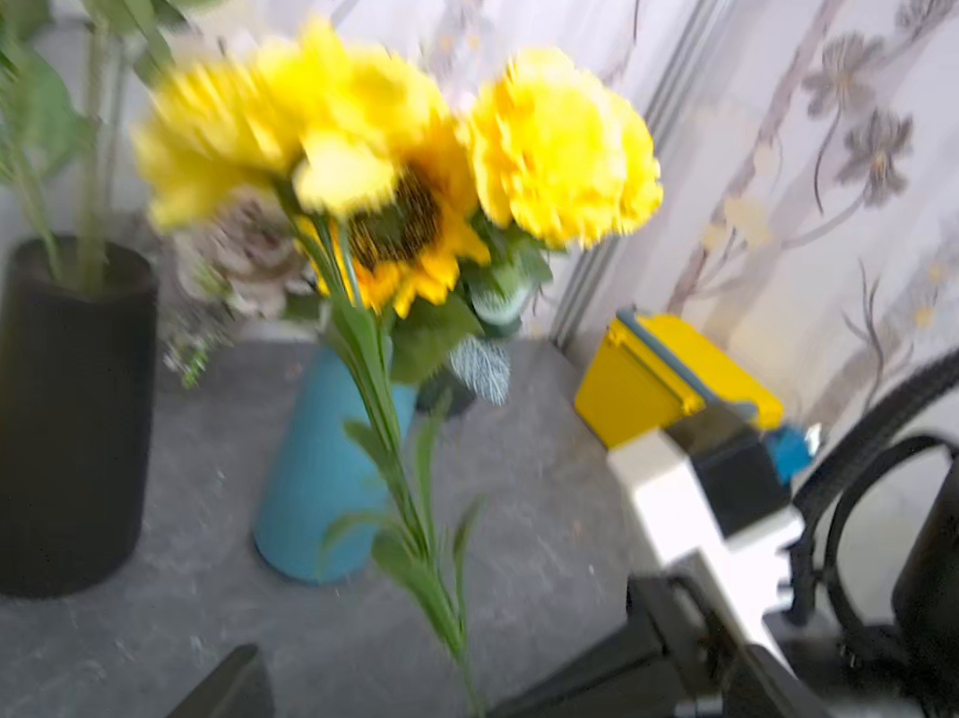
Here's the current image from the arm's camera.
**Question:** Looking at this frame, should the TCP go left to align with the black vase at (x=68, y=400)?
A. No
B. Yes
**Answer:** B

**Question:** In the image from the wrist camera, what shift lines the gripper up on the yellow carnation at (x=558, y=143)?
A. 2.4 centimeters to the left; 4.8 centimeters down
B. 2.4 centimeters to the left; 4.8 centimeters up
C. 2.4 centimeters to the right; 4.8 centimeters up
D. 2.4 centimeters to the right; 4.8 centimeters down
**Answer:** C

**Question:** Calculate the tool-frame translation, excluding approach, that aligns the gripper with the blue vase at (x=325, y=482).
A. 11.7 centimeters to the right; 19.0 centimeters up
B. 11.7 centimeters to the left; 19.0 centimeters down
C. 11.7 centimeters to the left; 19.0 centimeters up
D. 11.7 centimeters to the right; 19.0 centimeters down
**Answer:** B

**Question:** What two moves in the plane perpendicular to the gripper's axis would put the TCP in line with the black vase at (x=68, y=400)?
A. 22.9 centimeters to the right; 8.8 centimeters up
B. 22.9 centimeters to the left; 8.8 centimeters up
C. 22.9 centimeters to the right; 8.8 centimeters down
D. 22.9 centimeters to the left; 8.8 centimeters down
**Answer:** D

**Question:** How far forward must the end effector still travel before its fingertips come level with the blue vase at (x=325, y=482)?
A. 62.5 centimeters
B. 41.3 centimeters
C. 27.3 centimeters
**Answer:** C

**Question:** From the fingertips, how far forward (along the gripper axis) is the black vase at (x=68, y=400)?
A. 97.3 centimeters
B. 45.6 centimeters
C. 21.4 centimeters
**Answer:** C

